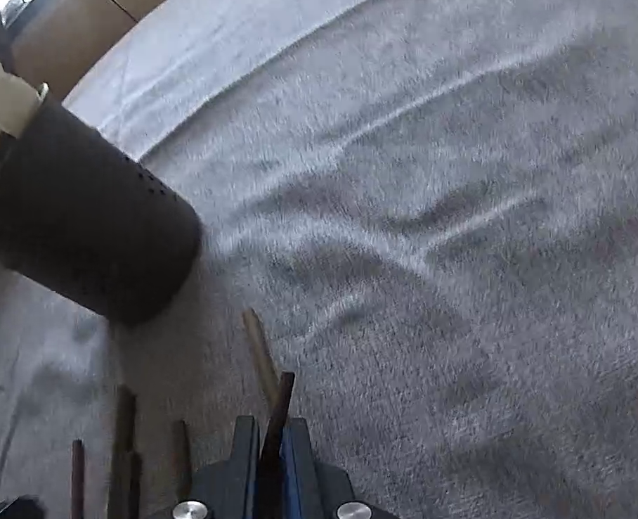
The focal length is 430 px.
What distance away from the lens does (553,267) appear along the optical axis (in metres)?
0.11

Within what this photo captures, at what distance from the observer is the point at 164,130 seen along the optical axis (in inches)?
10.79

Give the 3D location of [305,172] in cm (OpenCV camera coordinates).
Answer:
(-0.5, -3.7, 18.3)

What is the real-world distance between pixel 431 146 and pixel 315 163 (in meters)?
0.05

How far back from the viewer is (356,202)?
0.16 m

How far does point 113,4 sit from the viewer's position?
0.84 meters

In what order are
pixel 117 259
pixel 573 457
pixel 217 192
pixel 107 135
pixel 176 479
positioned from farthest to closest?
pixel 107 135 > pixel 217 192 > pixel 117 259 > pixel 176 479 > pixel 573 457

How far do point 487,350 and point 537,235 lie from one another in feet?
0.13

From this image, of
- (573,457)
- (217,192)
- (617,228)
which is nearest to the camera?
(573,457)

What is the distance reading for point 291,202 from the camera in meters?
0.18

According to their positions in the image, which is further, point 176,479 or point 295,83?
point 295,83

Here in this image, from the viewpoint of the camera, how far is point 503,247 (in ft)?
0.41

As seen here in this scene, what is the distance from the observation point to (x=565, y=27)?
0.500 ft

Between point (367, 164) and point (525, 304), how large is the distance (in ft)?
0.27

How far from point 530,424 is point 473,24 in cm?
17.7

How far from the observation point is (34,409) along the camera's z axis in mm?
208

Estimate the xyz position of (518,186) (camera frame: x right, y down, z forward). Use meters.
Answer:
(0.066, -0.026, 0.132)

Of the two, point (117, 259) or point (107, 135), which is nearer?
point (117, 259)

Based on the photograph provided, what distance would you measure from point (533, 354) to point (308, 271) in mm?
83

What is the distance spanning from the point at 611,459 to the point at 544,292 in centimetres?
5.0

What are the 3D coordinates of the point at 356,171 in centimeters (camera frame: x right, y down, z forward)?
(1.5, -3.5, 16.8)

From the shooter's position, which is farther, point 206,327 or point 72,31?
point 72,31

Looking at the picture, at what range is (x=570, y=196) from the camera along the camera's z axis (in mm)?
121
